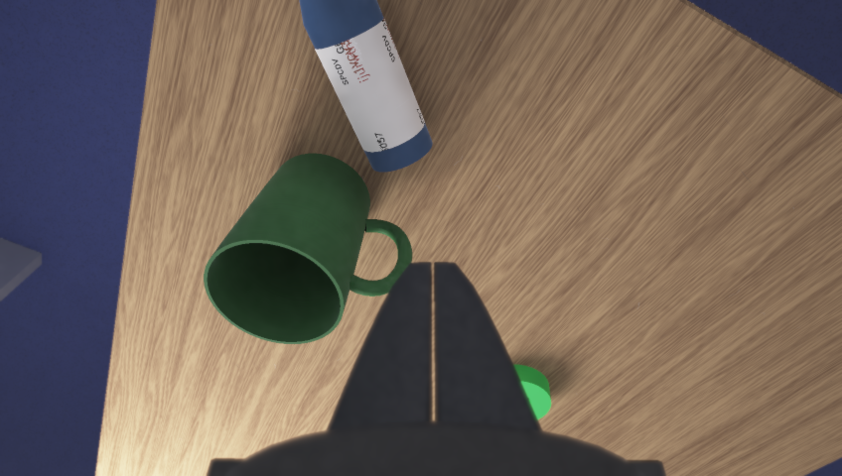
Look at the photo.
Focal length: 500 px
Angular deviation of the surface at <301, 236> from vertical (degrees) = 1°
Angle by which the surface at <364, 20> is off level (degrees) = 47°
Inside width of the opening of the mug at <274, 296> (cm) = 8.0 centimetres
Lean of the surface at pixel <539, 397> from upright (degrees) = 90°
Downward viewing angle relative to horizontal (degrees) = 53°
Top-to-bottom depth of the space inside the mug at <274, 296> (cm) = 10.7 centimetres
